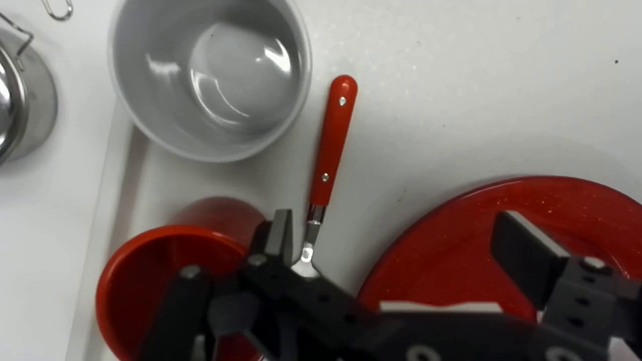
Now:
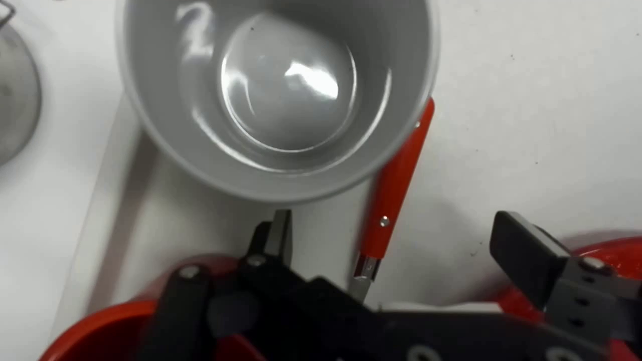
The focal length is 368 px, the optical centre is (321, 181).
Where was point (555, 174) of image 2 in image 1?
[460, 133]
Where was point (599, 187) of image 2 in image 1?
[495, 141]
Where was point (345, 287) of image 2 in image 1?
[302, 229]
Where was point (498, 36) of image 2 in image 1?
[407, 26]
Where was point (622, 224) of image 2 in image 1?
[516, 169]
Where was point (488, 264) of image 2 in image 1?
[412, 207]
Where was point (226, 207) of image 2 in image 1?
[206, 174]
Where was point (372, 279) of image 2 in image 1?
[321, 221]
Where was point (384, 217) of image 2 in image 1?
[325, 174]
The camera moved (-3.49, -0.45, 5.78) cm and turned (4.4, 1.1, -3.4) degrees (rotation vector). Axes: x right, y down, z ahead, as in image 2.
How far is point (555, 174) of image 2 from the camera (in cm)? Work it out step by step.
Same point in image 1: (460, 133)
Lens distortion: small
With the camera's turn undone = (460, 133) rotated by (-4.4, -1.1, 3.4) degrees = (453, 170)
Shift in x = 453 − 555 = -102 px
Pixels from centre = 453 − 321 = 132 px
Depth = (focal length × move right − pixels from centre × move ahead) / shift = (368 × (-3.49) − 132 × 5.78) / (-102) = (-1284.32 − 762.96) / (-102) = -2047.28 / (-102) = 20.1 cm
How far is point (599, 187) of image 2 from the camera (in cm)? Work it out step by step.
Same point in image 1: (495, 141)
Lens distortion: small
With the camera's turn undone = (495, 141) rotated by (-4.4, -1.1, 3.4) degrees = (487, 180)
Shift in x = 487 − 599 = -112 px
Pixels from centre = 487 − 321 = 166 px
Depth = (focal length × move right − pixels from centre × move ahead) / shift = (368 × (-3.49) − 166 × 5.78) / (-112) = (-1284.32 − 959.48) / (-112) = -2243.8 / (-112) = 20.0 cm
